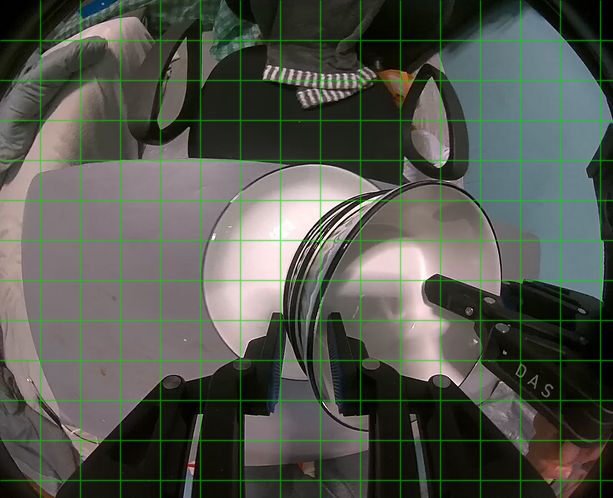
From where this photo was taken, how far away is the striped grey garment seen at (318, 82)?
41cm.
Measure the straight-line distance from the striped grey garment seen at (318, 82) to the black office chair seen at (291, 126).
13cm.
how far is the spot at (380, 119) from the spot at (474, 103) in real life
42cm.
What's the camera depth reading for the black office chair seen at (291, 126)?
43cm.
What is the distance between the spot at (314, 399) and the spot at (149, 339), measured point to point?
21cm.
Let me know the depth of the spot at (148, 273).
20cm.
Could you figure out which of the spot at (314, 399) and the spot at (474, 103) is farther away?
The spot at (474, 103).
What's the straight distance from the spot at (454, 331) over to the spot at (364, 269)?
8cm.
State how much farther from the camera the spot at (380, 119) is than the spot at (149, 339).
27cm.
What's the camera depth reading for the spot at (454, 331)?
13cm.
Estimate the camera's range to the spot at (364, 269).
14cm.
